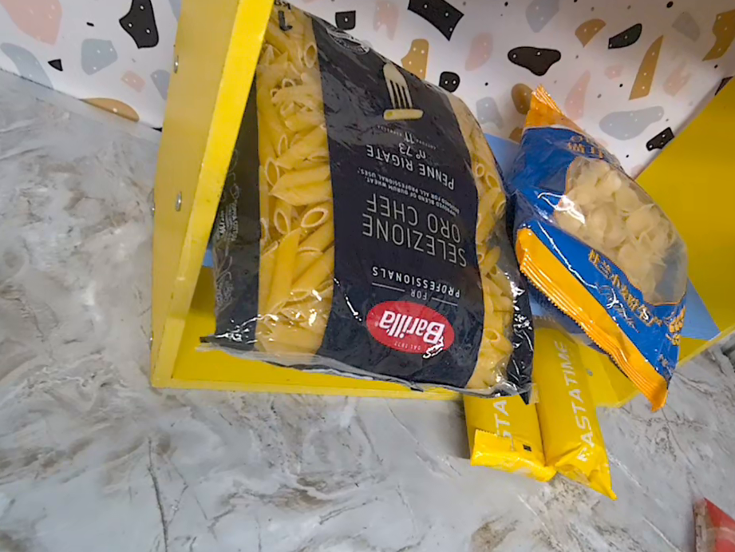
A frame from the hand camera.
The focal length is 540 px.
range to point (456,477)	45.2 centimetres
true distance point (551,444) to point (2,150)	51.9 centimetres
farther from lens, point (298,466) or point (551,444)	Point (551,444)
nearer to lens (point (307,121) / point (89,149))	Point (307,121)
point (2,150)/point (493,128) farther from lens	Point (493,128)
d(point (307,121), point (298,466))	23.3 centimetres
